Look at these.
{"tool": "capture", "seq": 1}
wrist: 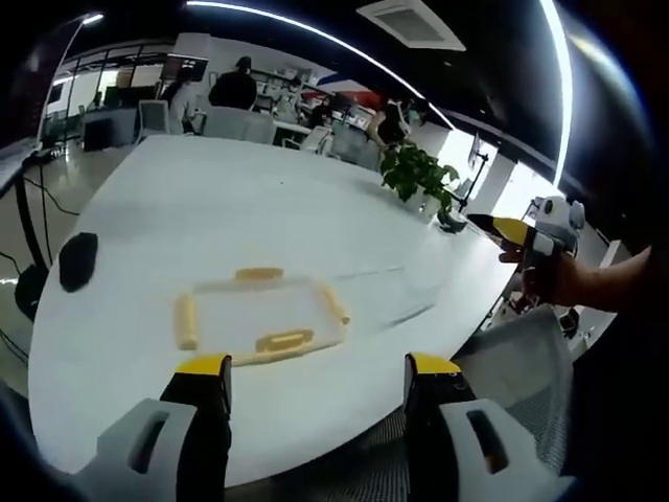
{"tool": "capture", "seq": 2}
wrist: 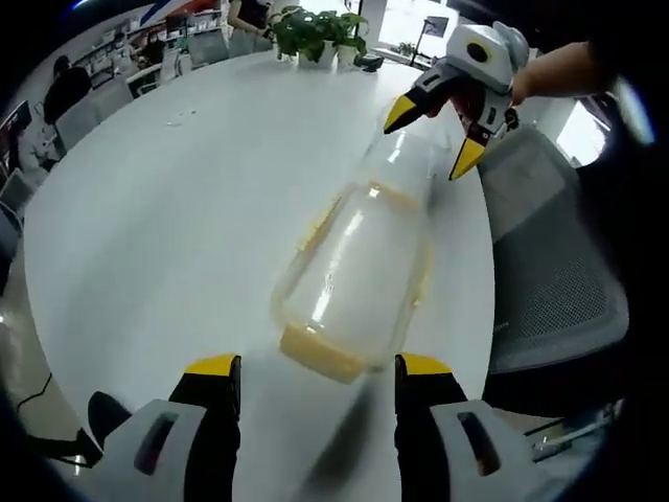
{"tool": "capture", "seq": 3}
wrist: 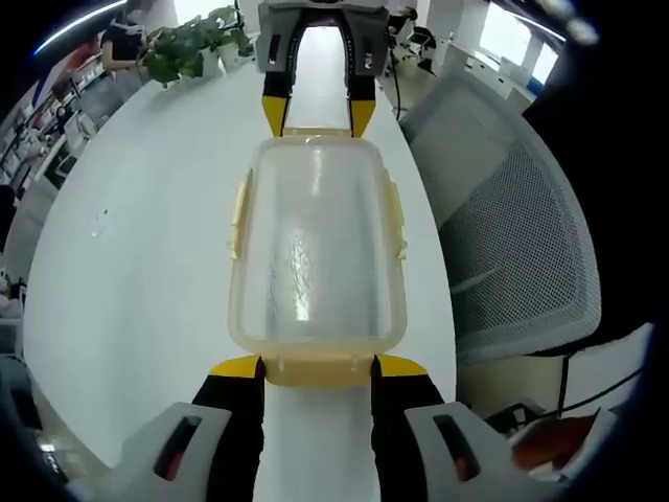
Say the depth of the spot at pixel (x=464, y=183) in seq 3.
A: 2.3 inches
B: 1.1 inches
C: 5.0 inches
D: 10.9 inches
D
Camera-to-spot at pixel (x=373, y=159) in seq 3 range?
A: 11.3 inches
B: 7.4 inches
B
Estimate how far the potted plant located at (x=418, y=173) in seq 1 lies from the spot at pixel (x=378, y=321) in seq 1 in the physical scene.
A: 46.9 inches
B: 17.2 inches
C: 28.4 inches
C
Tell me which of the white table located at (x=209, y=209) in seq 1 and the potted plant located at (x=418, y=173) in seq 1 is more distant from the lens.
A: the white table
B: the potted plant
B
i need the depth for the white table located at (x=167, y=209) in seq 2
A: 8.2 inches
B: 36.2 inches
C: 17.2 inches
A
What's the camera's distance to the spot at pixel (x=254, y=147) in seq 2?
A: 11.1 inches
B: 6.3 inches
A
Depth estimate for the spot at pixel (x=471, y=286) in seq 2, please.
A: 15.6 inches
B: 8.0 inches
B
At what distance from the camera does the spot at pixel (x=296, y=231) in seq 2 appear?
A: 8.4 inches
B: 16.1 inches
A
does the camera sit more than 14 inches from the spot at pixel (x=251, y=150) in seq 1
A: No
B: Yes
B
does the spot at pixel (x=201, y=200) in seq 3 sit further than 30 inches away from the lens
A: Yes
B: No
B
